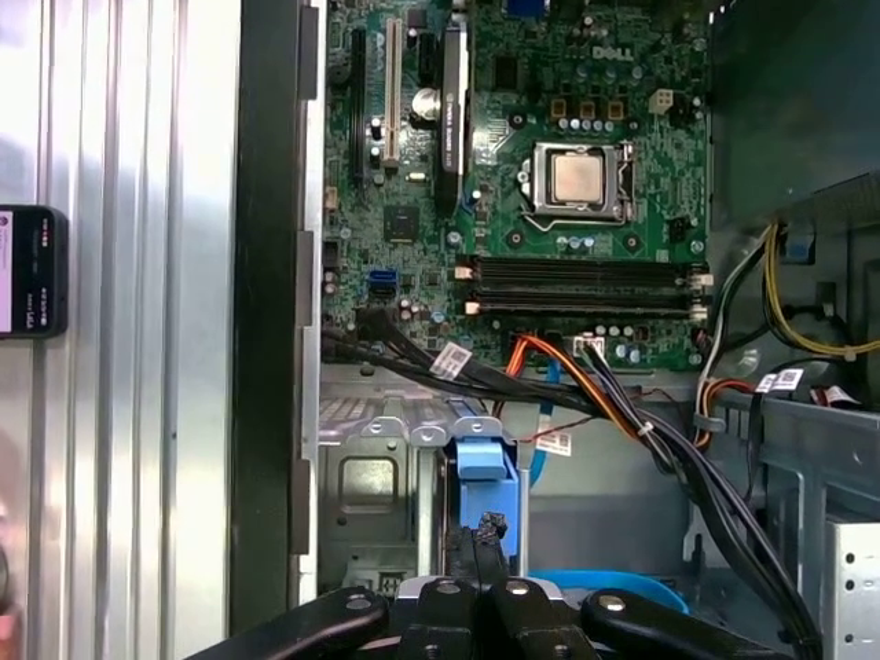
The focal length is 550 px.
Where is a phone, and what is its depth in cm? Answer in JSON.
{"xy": [32, 230], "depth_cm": 32.3}
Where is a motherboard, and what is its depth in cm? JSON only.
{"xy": [517, 154], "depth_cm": 34.1}
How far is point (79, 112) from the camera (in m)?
0.338
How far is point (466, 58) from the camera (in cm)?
26.8
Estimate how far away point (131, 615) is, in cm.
34.2
